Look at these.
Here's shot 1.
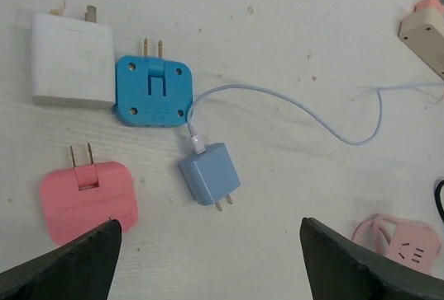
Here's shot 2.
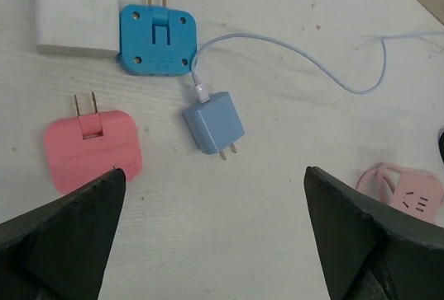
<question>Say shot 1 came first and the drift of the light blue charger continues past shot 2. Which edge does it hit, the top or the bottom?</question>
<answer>The top</answer>
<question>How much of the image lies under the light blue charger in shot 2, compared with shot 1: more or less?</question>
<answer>More</answer>
